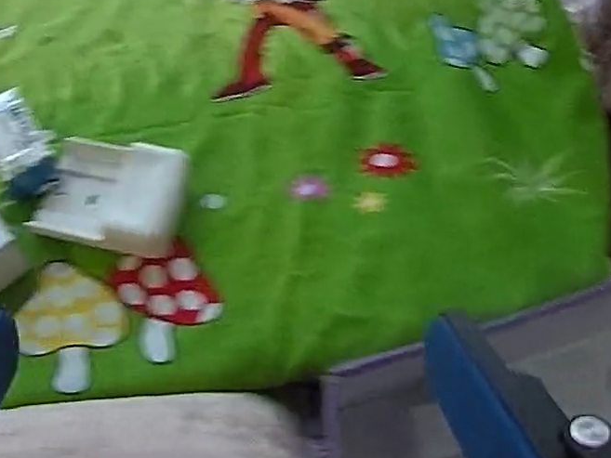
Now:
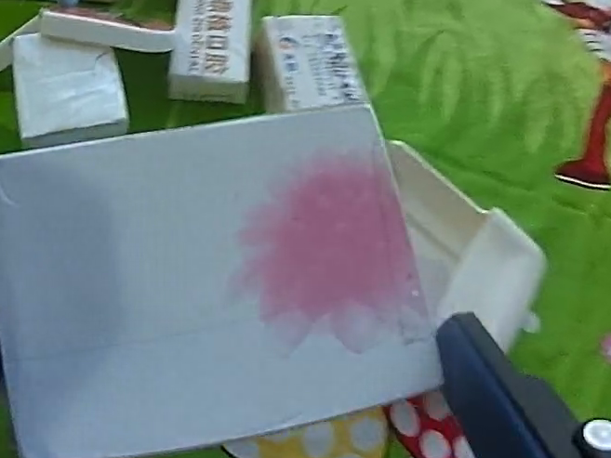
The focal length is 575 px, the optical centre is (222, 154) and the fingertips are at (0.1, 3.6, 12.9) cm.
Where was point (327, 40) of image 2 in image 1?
[6, 104]
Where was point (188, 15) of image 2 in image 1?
out of view
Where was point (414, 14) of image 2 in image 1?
[85, 54]
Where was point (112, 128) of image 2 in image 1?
out of view
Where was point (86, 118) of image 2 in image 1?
out of view
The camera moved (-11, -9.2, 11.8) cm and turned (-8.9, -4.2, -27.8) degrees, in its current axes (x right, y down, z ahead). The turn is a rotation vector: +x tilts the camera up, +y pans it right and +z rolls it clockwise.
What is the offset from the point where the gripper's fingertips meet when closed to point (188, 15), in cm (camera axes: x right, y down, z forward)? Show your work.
Same point in image 1: out of view, so can't triangulate
Estimated depth ~ 22.8 cm
Right of the camera ~ -1.4 cm
Down from the camera ~ -5.7 cm
From the fingertips = (right, down, depth) - fingertips = (-1.4, -5.7, 22.8) - (0.1, 3.6, 12.9) = (-1.5, -9.3, 9.9) cm
Between the fingers? no
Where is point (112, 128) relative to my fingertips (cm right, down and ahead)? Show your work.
Same point in image 1: out of view, so can't triangulate
Estimated depth ~ 17.1 cm
Right of the camera = (x - centre x) * depth / focal length = (112 - 222) * 17.1 / 575 = -3.3 cm
Down from the camera = (y - centre y) * depth / focal length = (128 - 154) * 17.1 / 575 = -0.8 cm
From the fingertips = (right, down, depth) - fingertips = (-3.3, -0.8, 17.1) - (0.1, 3.6, 12.9) = (-3.4, -4.4, 4.2) cm
Between the fingers? no
